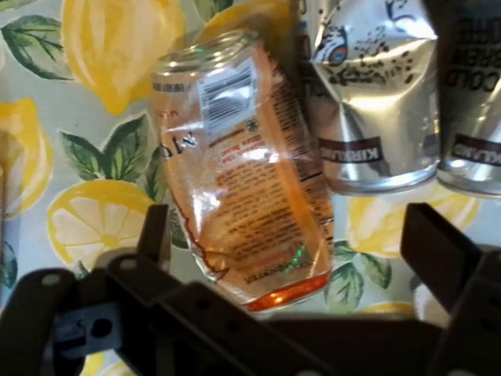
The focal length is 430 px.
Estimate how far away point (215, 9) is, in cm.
23.7
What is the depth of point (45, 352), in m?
0.084
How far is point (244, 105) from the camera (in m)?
0.210
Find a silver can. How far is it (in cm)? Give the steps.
Pixel: (366, 42)
Opposite edges: (300, 73), (434, 66)
Apparent size = sqrt((434 - 300)^2 + (73 - 66)^2) = 134 px
Real size: about 5.8 cm
Depth = focal length * real size / apparent size = 430 * 5.8 / 134 = 18.6 cm
